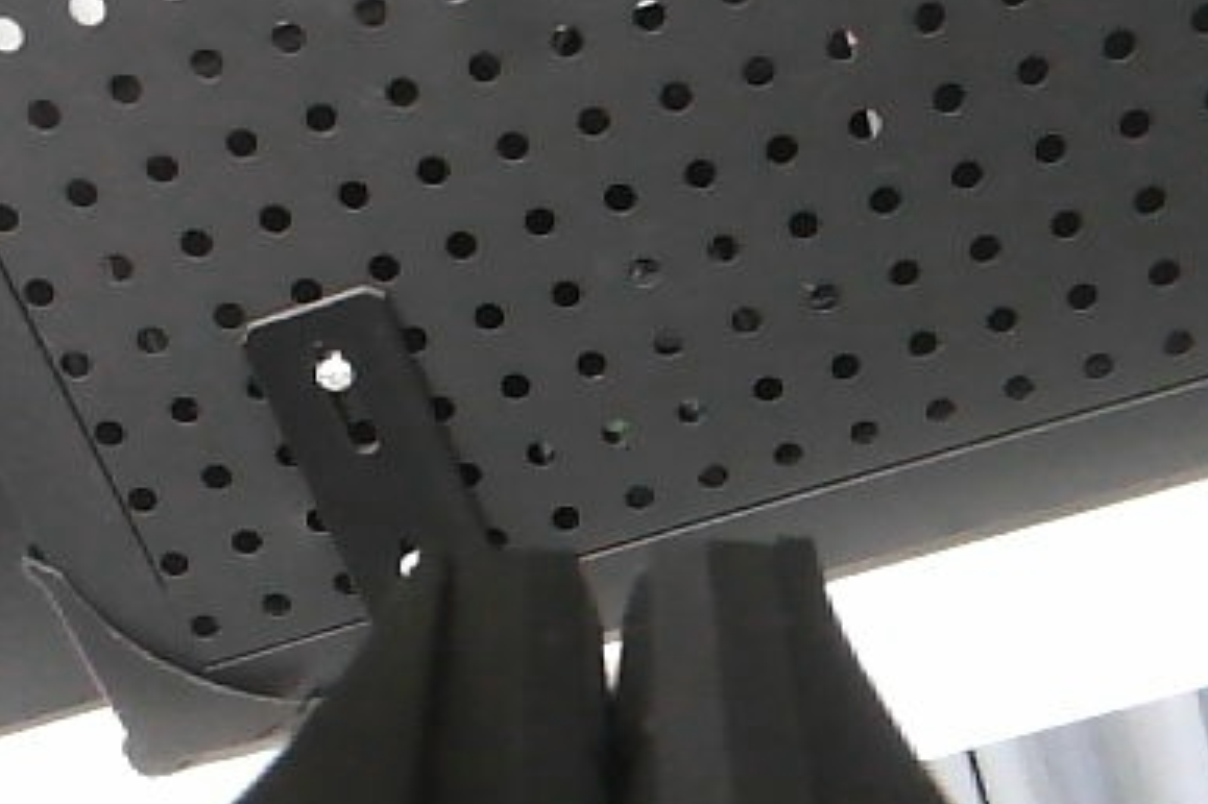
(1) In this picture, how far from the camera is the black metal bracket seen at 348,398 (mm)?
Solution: 300 millimeters
